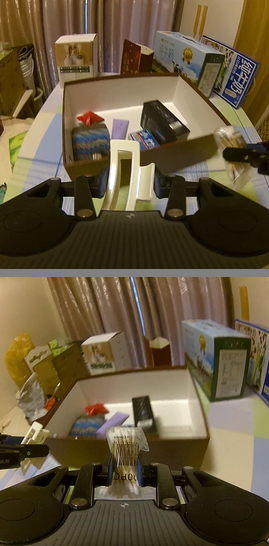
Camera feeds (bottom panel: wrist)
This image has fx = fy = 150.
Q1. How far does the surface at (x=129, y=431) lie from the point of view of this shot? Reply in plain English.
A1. 0.146 m from the camera.

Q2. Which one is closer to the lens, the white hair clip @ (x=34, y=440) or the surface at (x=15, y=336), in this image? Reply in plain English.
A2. The white hair clip @ (x=34, y=440), I think.

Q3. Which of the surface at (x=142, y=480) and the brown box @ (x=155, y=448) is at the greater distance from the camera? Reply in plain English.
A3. That's the brown box @ (x=155, y=448).

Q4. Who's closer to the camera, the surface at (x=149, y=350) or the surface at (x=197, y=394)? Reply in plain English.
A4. It's the surface at (x=197, y=394).

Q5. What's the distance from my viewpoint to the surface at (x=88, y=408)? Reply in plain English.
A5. The camera is 0.473 m from the surface at (x=88, y=408).

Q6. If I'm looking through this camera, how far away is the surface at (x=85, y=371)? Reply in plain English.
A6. Maybe 1.446 m.

